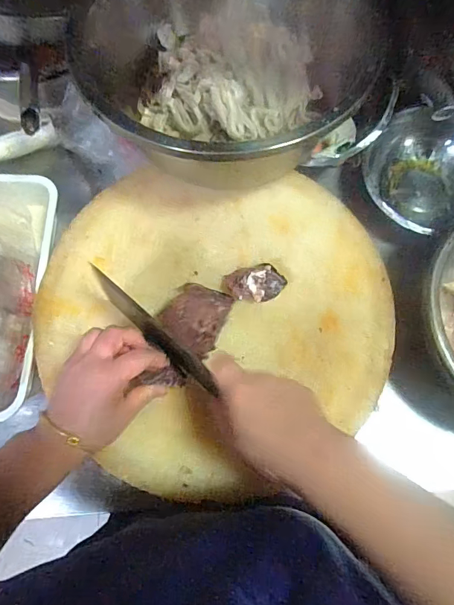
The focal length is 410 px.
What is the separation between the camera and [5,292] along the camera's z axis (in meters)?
0.435

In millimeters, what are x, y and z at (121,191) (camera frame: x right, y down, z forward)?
(-134, -141, 524)

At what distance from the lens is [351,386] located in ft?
1.494

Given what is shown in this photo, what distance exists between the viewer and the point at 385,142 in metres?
0.549

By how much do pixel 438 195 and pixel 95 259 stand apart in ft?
1.581

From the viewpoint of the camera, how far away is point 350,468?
11.37 inches

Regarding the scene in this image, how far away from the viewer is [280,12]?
0.534 m

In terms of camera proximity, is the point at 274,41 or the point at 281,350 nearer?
the point at 281,350

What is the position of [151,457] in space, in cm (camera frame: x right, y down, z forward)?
(-8.0, 16.3, 43.4)

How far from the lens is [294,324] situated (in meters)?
0.486

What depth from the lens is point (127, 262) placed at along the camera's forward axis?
50.2 cm

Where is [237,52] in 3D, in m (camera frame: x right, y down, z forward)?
(0.013, -0.313, 0.518)

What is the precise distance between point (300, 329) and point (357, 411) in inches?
4.28

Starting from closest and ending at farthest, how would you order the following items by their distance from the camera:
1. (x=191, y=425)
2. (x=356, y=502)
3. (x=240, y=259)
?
(x=356, y=502)
(x=191, y=425)
(x=240, y=259)

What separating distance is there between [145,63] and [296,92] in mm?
203

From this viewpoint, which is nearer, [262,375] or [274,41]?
[262,375]

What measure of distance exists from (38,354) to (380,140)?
1.650 feet

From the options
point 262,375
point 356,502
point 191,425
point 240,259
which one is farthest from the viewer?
point 240,259

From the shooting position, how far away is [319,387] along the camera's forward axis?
1.500ft

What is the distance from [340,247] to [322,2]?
12.83 inches

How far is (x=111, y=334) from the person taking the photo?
0.399m

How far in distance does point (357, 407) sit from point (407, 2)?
1.695 feet

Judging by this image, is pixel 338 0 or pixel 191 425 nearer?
pixel 191 425
